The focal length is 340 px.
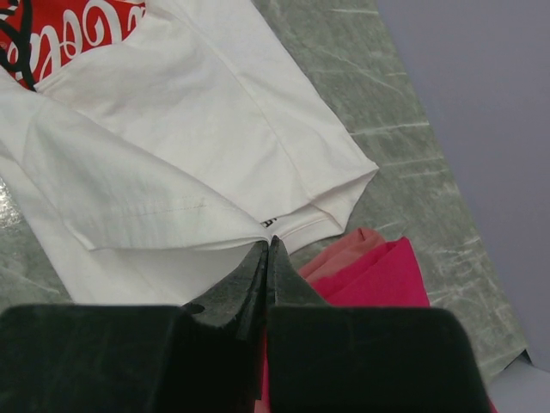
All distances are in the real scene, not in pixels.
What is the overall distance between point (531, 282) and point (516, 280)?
0.055ft

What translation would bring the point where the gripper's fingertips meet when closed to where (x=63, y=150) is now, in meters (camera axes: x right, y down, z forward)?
(-0.127, -0.051, 0.053)

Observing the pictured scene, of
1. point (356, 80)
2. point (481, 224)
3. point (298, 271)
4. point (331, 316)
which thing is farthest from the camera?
point (481, 224)

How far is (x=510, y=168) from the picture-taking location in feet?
1.191

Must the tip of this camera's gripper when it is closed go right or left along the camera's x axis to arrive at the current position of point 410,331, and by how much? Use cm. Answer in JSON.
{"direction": "right", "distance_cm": 1.8}

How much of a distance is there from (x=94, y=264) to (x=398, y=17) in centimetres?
41.7

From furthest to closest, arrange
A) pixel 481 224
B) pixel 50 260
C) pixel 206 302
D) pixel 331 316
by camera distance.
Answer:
pixel 481 224, pixel 50 260, pixel 206 302, pixel 331 316

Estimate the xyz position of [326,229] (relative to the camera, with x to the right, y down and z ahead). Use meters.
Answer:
(0.047, 0.026, 0.362)

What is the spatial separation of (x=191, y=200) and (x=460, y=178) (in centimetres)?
37.4

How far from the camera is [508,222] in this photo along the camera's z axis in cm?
39.5

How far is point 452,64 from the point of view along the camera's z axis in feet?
1.207

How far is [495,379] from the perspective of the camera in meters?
0.447

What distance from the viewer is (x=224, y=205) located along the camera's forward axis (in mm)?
161

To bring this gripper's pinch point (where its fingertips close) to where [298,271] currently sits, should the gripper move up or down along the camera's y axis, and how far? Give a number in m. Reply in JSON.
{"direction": "down", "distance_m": 0.048}

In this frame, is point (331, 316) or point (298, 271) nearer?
point (331, 316)

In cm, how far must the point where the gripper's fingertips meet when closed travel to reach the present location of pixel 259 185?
19.8

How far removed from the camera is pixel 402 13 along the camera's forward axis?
392 mm

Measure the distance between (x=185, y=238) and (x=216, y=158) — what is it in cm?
18.5

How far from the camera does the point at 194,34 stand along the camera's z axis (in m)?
0.329

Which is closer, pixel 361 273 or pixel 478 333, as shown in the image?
pixel 361 273

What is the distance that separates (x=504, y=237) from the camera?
40.7 cm

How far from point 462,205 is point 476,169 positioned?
51 millimetres

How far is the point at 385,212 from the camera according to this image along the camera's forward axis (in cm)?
39.2

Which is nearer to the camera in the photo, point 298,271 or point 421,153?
point 298,271

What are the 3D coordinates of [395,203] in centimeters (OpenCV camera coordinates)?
(13.4, -0.2, 39.7)

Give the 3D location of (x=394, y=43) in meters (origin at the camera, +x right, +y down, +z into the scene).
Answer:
(0.140, -0.201, 0.418)

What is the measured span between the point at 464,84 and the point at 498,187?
4.84 inches
